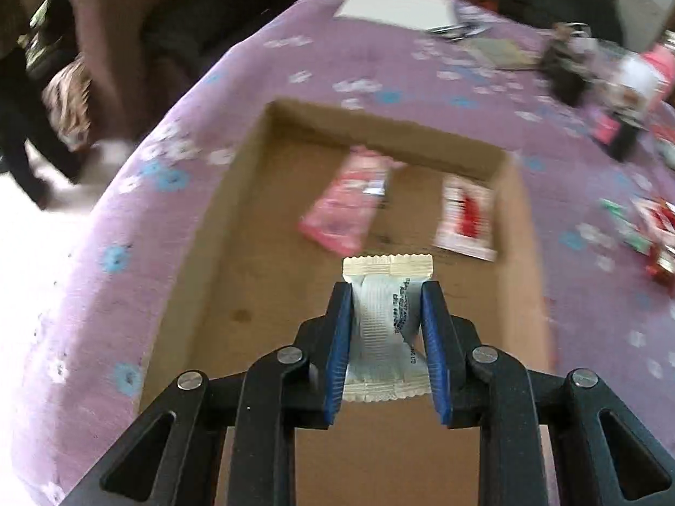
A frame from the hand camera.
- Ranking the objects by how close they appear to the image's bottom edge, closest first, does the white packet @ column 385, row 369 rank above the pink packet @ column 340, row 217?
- yes
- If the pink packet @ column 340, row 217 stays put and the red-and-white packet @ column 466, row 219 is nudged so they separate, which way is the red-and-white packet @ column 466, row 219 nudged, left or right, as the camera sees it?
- right
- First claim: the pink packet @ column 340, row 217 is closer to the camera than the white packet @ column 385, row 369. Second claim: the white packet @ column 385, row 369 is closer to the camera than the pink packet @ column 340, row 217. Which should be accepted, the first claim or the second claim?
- the second claim
